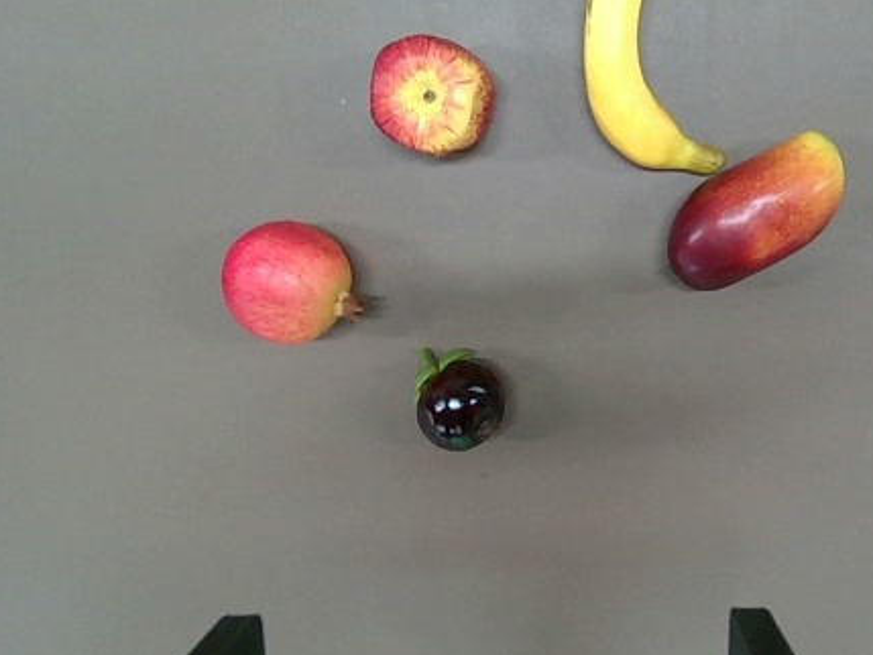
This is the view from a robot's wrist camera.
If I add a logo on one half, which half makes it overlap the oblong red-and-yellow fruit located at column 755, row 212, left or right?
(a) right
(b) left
(a) right
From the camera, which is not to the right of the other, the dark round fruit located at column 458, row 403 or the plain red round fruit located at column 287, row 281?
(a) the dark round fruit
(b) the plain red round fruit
(b) the plain red round fruit
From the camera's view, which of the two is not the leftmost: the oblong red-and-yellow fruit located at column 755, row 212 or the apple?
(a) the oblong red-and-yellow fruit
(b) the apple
(a) the oblong red-and-yellow fruit
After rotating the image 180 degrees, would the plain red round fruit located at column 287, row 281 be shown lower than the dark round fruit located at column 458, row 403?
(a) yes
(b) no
(a) yes
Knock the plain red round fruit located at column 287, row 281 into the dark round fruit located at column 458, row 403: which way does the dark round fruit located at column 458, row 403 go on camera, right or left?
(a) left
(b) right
(b) right
